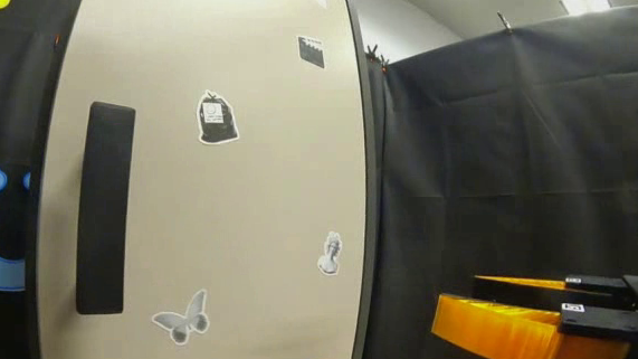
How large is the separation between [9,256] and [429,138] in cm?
136.5

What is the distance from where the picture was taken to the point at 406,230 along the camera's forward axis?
129.3cm

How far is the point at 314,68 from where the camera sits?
0.45 m

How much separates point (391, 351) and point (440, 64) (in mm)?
1234

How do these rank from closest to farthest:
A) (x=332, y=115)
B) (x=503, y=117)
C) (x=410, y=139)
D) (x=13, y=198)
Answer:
(x=332, y=115) < (x=13, y=198) < (x=503, y=117) < (x=410, y=139)

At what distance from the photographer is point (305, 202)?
40.9cm

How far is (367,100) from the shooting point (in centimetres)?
48.7

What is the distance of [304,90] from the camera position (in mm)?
435

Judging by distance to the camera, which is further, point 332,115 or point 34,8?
point 34,8

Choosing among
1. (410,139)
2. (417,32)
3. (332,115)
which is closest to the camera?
(332,115)

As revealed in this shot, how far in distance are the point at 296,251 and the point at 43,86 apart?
722 millimetres

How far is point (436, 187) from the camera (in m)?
1.26

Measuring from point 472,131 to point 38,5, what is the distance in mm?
1415

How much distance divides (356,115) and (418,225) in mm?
887

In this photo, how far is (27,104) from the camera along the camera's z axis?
0.59 m

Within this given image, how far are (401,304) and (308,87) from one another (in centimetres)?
106.1

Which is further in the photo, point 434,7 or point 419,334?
point 434,7

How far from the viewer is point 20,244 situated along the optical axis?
1.729 ft

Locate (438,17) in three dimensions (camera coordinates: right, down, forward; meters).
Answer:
(0.936, -1.274, 2.213)

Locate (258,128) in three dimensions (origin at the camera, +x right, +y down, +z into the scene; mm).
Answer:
(-63, -64, 382)

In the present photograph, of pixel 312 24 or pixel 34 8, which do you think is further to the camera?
pixel 34 8

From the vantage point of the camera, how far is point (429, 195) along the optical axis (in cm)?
126.7

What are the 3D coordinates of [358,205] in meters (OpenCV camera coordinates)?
(0.051, 0.036, 0.458)
